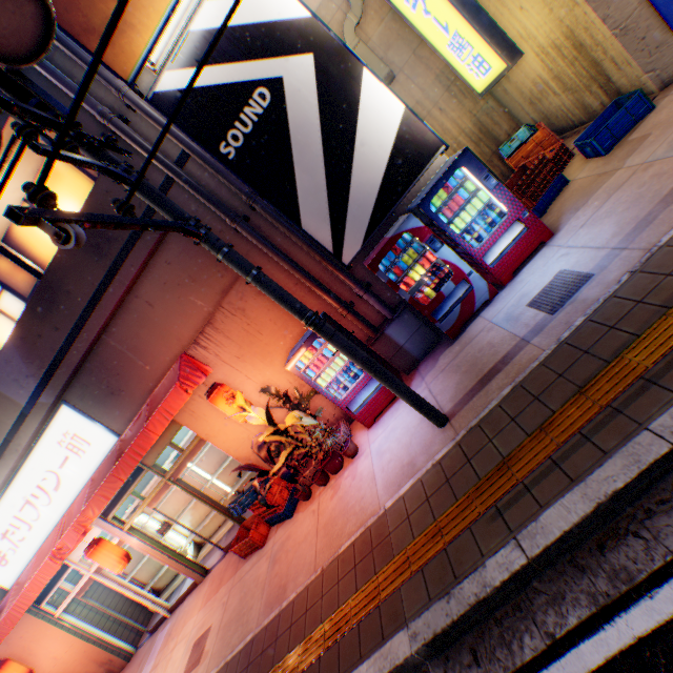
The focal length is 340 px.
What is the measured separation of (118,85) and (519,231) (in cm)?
689

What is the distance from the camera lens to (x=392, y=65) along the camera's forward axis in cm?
862

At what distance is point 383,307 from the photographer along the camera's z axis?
21.0 feet

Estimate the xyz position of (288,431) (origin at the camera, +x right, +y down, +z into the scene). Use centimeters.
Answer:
(-91, 182, 642)

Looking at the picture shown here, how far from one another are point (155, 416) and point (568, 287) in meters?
7.11

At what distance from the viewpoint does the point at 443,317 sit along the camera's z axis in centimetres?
593

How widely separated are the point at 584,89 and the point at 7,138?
10.9m

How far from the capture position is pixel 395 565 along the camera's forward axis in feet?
12.5

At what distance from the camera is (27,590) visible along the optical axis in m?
7.56

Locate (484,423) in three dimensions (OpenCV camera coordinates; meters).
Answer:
(1.80, 1.06, 4.11)

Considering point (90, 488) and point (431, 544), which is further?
point (90, 488)

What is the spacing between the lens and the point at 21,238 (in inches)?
290

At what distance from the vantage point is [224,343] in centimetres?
698

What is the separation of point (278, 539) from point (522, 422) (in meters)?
5.46

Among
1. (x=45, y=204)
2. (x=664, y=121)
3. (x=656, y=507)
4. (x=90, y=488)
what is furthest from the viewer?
(x=90, y=488)

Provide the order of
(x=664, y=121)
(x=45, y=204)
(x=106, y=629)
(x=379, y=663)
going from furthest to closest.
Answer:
(x=106, y=629) → (x=664, y=121) → (x=379, y=663) → (x=45, y=204)

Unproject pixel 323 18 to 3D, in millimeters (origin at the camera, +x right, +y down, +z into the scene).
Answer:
(-326, -7880, 8336)

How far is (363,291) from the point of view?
6312mm

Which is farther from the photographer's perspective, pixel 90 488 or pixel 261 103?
pixel 90 488

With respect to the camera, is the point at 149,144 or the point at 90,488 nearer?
the point at 149,144

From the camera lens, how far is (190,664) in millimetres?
6418

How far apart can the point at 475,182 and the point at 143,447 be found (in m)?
7.65

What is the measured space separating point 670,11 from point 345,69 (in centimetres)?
480
